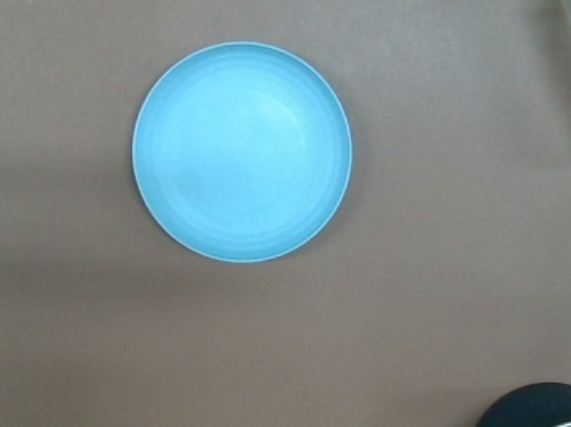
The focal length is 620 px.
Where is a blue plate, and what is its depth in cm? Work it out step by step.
Pixel: (240, 139)
Edge pixels: (242, 43), (242, 262)
Span in the image = 262 − 43 = 219 px
Physical span ≈ 20.0 cm
Distance from the camera = focal length × physical span ÷ span in the image = 620 × 20.0 ÷ 219 = 56.6 cm
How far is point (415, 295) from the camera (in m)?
0.61
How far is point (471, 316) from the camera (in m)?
0.62
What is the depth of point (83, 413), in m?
0.64
